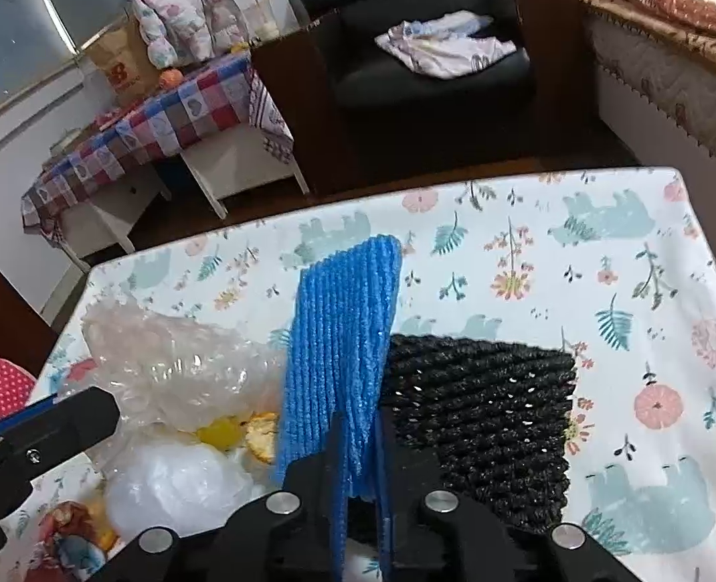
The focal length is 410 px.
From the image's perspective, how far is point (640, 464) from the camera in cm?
11.8

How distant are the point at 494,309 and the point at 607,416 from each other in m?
0.077

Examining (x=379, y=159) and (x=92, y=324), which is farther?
(x=379, y=159)

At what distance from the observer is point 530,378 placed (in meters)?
0.127

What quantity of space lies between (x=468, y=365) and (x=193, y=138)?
132.1 centimetres

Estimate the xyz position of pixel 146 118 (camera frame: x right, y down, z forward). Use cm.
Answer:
(-69.1, -57.6, 114.9)

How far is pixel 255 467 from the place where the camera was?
0.176m

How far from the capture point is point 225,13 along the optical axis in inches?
51.33

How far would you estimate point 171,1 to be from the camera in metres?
1.085

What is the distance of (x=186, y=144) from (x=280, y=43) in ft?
1.571

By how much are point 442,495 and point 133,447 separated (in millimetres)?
120

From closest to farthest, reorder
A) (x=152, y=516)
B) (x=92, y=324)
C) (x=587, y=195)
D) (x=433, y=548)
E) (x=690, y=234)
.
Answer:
(x=433, y=548) → (x=152, y=516) → (x=92, y=324) → (x=690, y=234) → (x=587, y=195)

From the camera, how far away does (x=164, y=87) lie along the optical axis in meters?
1.165

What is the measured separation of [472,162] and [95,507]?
118.4 cm

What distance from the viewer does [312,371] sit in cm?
14.3

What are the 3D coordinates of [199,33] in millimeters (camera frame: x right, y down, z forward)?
(-592, -982, 1255)

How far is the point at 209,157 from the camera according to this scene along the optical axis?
129.9 cm

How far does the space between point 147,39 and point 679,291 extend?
1617 mm

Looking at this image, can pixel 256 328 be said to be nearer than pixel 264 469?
No

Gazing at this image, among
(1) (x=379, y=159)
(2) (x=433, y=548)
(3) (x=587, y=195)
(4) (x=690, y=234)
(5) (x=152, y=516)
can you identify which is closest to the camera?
(2) (x=433, y=548)

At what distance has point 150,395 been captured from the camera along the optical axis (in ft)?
0.461

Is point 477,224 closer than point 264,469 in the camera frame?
No

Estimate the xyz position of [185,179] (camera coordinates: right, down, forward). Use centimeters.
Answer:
(-83.0, -54.8, 182.0)
